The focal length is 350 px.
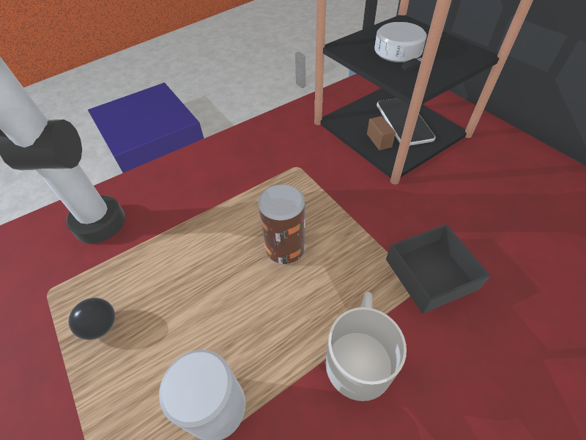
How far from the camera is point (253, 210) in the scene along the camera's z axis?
0.644 metres

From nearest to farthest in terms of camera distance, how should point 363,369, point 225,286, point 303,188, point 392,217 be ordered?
point 363,369
point 225,286
point 392,217
point 303,188

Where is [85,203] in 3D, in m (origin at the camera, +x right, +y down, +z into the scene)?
(-0.329, -0.026, 0.561)

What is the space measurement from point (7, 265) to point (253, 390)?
0.463m

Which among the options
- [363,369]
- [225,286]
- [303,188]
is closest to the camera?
[363,369]

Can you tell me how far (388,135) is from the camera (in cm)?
69.3

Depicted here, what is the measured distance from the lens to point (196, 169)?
28.17 inches

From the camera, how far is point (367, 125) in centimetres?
77.0

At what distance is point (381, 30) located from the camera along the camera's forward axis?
621 mm

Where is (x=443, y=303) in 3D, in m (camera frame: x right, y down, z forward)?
(0.218, 0.120, 0.513)

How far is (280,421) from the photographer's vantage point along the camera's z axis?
43.4 centimetres

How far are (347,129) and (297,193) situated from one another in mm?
326

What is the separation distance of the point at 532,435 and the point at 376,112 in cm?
63.1

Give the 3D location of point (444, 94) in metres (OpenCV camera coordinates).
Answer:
(0.365, -0.300, 0.850)

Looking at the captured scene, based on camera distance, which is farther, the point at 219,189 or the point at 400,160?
the point at 219,189

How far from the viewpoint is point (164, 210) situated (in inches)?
25.60

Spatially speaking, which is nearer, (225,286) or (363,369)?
(363,369)

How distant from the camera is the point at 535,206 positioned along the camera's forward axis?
2.066ft

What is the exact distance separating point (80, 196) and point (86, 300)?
0.166 meters

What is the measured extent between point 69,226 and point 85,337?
20.8 centimetres

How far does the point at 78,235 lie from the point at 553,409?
72.2 cm

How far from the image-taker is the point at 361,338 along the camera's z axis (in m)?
0.489

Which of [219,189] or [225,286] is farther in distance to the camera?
[219,189]
